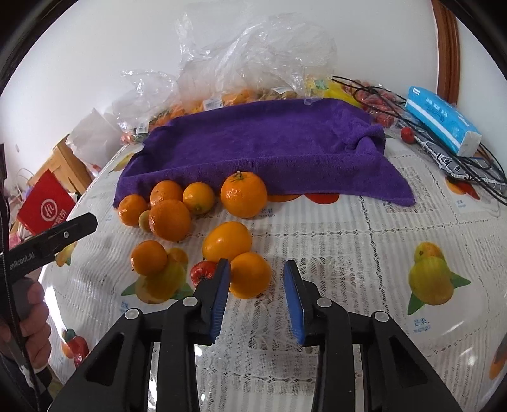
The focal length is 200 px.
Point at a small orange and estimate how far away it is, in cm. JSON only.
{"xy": [250, 274], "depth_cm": 12.2}
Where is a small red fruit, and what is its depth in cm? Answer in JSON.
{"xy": [203, 272], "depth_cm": 13.8}
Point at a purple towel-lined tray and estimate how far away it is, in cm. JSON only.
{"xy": [269, 139], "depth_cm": 27.8}
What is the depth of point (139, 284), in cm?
15.5
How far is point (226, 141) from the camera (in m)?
0.30
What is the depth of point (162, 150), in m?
0.30
